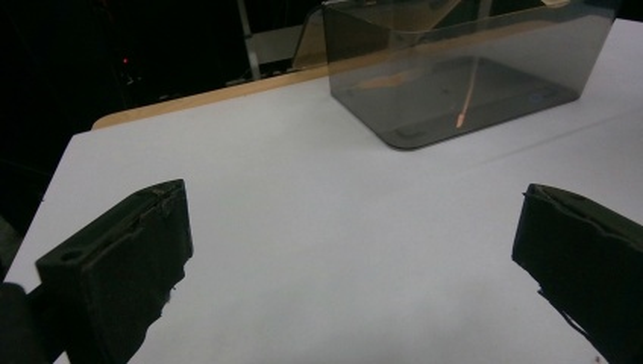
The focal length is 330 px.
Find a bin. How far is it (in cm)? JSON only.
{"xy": [461, 84], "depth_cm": 26.0}
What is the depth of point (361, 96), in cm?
30.9
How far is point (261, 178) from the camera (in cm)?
26.8
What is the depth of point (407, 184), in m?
0.248
